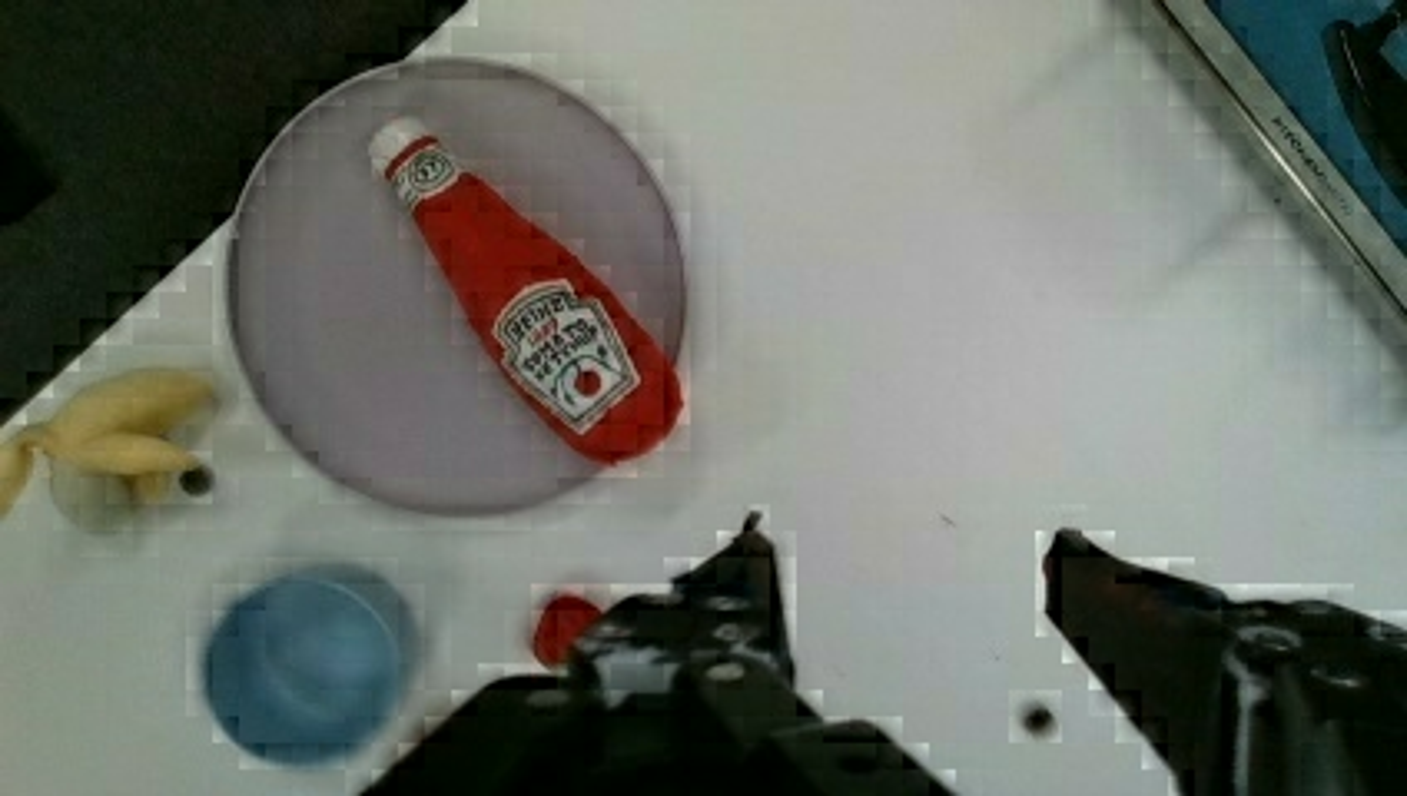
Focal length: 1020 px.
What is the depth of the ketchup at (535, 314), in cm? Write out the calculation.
Real size ~ 22.5 cm
Edges: (370, 149), (661, 440)
Size in the image = sqrt((661 - 370)**2 + (440 - 149)**2) = 412 px
Depth = focal length * real size / size in the image = 1020 * 22.5 / 412 = 55.7 cm
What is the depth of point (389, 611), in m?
0.579
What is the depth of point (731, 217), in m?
0.584
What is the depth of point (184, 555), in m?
0.582
